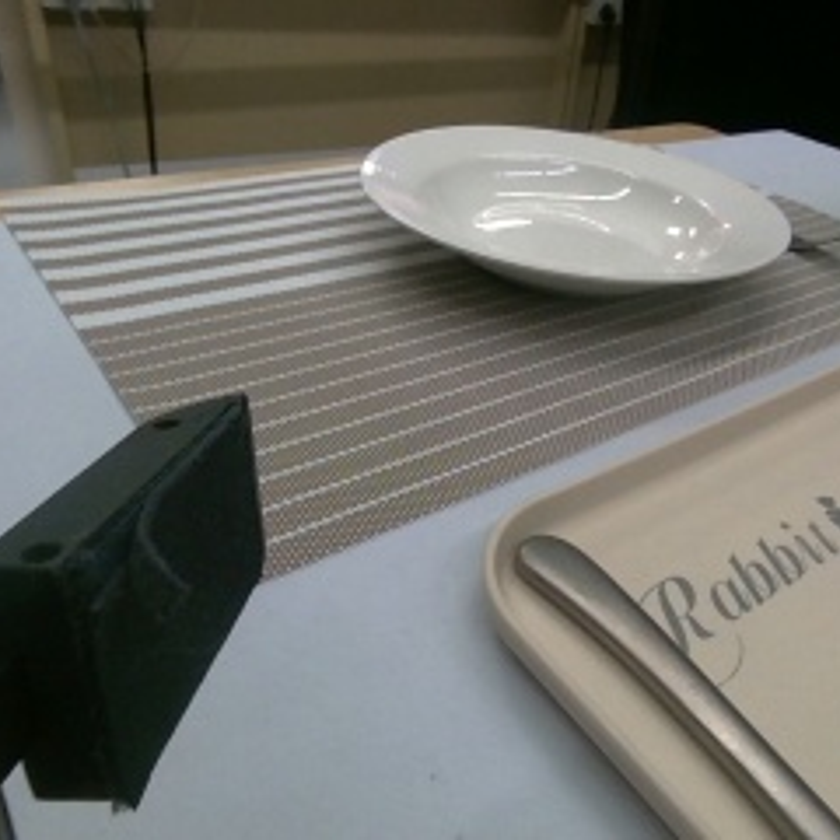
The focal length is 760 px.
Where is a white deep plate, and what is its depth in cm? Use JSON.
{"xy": [586, 215], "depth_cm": 43.3}
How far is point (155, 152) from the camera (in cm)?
142.2
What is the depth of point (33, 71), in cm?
132.0
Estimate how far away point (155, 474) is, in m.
0.073
